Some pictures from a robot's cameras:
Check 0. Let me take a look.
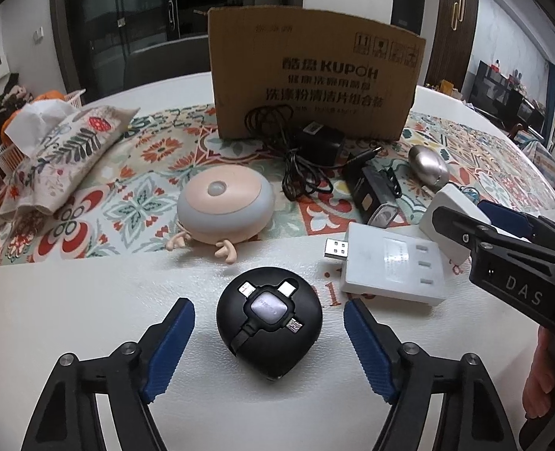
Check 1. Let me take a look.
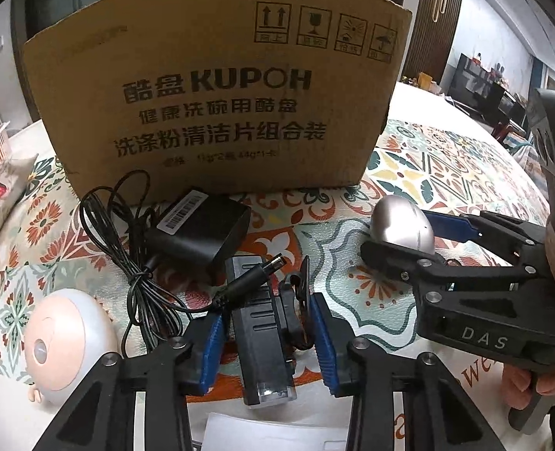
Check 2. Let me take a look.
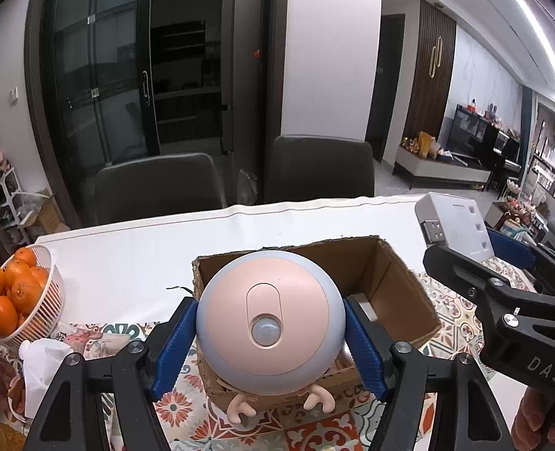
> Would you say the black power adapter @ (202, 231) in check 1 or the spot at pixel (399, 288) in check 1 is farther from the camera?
spot at pixel (399, 288) in check 1
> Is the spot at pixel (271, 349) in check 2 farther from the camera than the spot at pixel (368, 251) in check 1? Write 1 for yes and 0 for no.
0
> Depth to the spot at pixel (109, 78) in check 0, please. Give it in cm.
108.2
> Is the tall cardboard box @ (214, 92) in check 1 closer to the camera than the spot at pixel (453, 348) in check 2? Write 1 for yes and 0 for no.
1
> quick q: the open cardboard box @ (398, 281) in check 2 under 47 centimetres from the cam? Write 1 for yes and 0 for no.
1
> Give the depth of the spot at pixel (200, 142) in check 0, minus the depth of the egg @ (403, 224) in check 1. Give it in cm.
11.8
